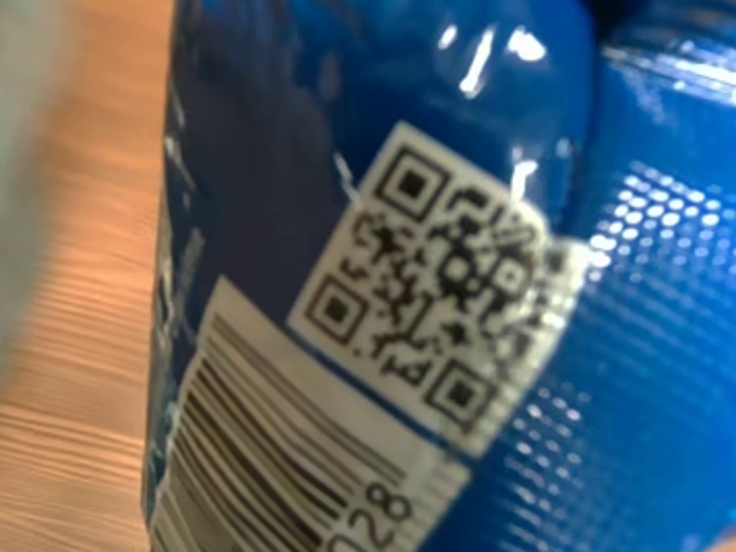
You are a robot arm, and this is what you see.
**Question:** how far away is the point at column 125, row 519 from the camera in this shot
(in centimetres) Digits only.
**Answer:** 45.6

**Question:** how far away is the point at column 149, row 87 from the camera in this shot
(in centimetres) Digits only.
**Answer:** 55.5

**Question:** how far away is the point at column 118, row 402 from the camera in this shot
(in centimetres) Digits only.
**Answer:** 47.7

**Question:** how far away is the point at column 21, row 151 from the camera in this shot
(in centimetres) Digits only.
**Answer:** 51.0

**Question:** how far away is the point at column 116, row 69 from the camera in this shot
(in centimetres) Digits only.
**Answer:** 55.2

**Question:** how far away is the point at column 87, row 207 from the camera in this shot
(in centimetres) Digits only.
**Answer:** 51.2

